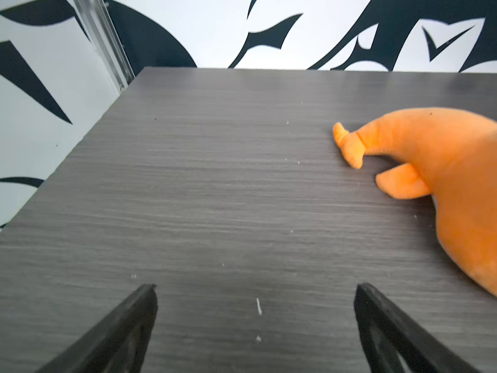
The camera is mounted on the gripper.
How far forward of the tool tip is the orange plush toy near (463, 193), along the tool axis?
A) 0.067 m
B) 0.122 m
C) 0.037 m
A) 0.067 m
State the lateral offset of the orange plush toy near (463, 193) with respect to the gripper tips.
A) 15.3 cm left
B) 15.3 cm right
B) 15.3 cm right
